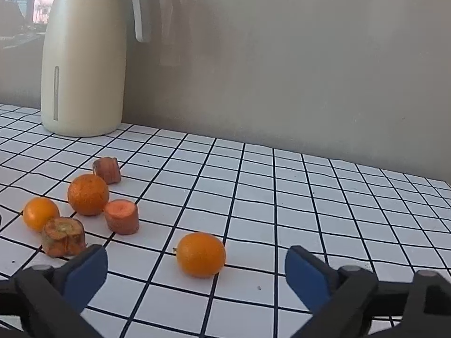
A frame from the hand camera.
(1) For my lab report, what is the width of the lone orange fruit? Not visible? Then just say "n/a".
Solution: 3.7 centimetres
